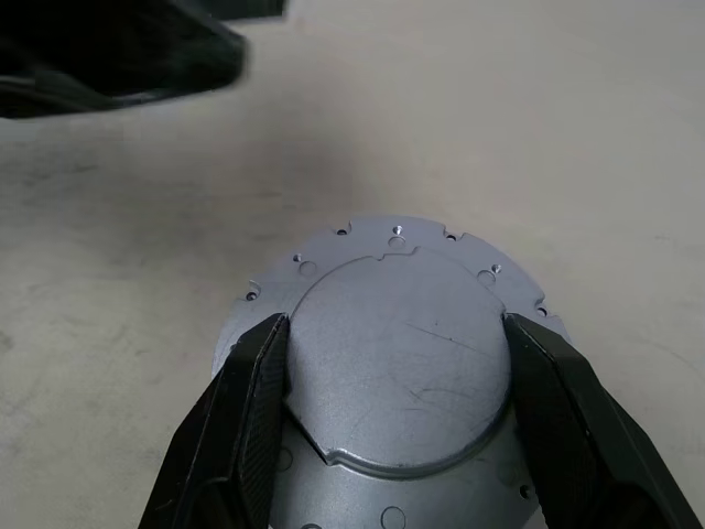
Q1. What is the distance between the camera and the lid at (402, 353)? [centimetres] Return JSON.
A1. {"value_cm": 9.8}

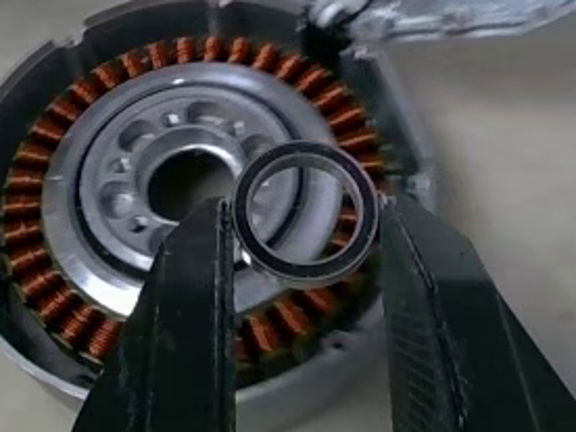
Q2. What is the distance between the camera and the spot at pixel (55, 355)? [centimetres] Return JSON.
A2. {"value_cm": 14.1}

